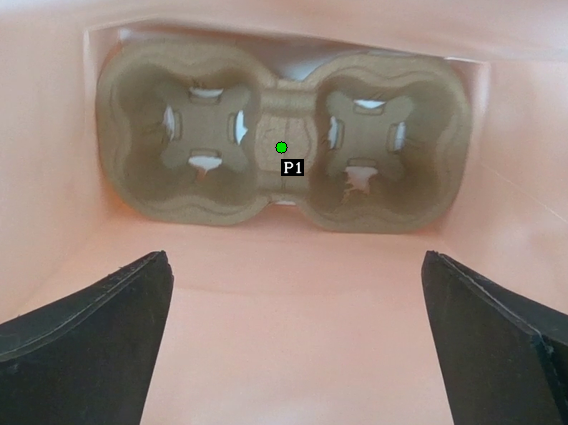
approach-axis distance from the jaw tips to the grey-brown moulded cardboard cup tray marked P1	118 mm
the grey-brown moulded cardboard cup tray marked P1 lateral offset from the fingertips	left: 9 mm
